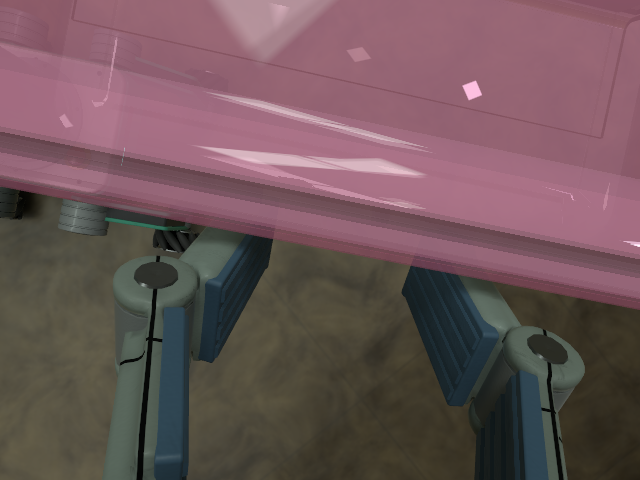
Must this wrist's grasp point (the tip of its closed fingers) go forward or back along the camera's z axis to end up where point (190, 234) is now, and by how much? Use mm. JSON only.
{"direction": "forward", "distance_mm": 1063}

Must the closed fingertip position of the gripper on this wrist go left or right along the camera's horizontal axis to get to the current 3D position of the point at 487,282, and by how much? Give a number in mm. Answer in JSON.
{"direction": "right", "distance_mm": 33}

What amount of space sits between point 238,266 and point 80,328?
52.55 inches

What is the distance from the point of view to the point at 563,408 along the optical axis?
134.9cm

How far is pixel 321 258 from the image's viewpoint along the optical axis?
129.6 cm

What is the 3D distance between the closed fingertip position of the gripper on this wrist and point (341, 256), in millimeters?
1173

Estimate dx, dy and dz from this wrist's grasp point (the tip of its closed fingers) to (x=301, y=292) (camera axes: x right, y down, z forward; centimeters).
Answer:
(-5.6, 13.4, 116.9)

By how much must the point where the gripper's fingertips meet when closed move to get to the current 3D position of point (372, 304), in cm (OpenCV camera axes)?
(13.6, 16.7, 118.1)

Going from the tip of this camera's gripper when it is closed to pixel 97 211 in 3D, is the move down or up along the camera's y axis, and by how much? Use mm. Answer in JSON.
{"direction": "up", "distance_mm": 62}

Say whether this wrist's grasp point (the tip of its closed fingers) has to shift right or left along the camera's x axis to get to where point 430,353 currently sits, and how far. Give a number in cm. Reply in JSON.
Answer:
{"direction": "right", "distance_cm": 2.1}

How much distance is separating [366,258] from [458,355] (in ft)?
3.946

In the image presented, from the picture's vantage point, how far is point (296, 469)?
1.313 meters

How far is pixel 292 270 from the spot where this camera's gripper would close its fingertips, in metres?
1.171

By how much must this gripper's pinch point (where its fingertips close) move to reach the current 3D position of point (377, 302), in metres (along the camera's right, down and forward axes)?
(0.149, 0.162, 1.182)

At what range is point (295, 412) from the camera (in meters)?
1.307

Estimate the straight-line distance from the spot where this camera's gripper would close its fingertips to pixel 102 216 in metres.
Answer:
0.931

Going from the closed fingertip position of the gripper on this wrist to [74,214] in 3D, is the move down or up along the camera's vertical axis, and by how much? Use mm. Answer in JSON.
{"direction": "up", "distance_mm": 55}

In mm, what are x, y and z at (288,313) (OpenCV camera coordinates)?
(-84, 197, 1296)

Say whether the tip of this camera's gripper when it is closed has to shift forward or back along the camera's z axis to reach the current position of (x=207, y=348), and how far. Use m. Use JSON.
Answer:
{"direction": "back", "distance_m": 0.025}

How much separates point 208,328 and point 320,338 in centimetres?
123.0
